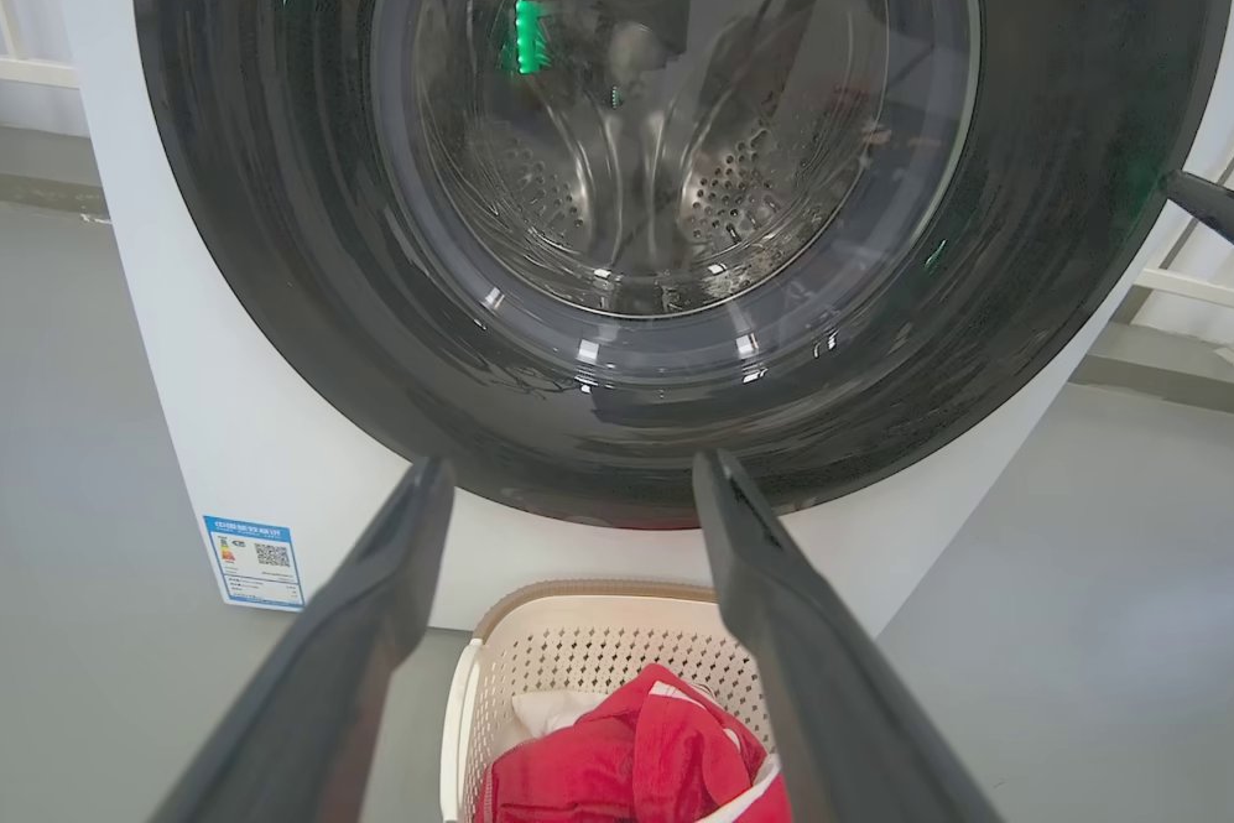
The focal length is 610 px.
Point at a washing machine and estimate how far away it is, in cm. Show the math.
Position in the image: (595, 202)
Edges: (128, 281), (1128, 281)
Size in the image = 1128 - 128 = 1000 px
True size: about 51.8 cm
Distance = focal length * true size / size in the image = 610 * 51.8 / 1000 = 31.6 cm
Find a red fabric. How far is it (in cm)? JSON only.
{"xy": [645, 765], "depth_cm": 37.0}
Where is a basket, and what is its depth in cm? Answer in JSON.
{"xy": [573, 635], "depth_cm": 46.5}
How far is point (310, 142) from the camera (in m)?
0.282
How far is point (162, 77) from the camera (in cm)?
25.1
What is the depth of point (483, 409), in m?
0.350
